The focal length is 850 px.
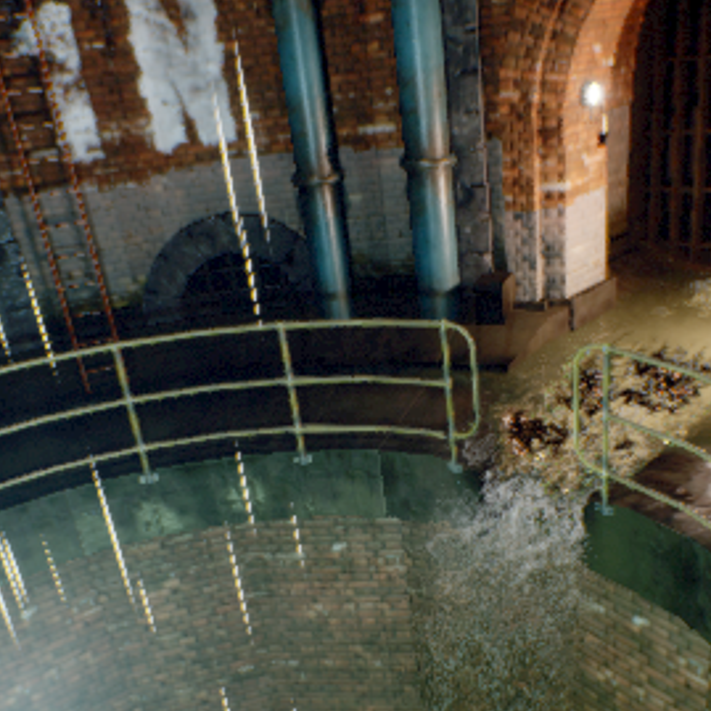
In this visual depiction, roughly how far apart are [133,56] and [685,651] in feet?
27.4

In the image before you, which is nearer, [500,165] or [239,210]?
[500,165]

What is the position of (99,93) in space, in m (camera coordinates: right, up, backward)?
(-2.83, 2.82, -10.03)

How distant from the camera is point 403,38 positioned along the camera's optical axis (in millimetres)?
9119

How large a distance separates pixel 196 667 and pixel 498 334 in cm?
493

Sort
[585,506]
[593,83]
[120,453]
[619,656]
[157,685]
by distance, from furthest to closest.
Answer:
[593,83] > [157,685] > [120,453] > [619,656] > [585,506]

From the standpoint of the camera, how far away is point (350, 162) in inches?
404

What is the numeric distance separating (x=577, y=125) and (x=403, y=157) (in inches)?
77.1

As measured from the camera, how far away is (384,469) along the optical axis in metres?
7.56

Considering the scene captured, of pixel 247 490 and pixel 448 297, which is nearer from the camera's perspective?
pixel 247 490

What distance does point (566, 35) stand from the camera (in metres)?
9.04

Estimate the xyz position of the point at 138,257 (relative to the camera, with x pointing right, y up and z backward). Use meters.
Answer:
(-2.60, 1.10, -10.60)

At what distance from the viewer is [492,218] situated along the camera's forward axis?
32.7ft

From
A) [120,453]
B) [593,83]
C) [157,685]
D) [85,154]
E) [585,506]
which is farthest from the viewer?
[85,154]

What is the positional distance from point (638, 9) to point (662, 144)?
1.70 meters

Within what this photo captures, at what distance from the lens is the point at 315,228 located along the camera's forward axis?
9.98 meters

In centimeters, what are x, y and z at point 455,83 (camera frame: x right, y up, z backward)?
(109, 282, -947)

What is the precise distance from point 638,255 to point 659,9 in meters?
3.01

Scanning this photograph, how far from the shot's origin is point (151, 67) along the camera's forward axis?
1004 cm

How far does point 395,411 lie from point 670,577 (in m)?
3.29

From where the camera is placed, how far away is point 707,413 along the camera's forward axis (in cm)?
787

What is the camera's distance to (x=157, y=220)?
34.5ft
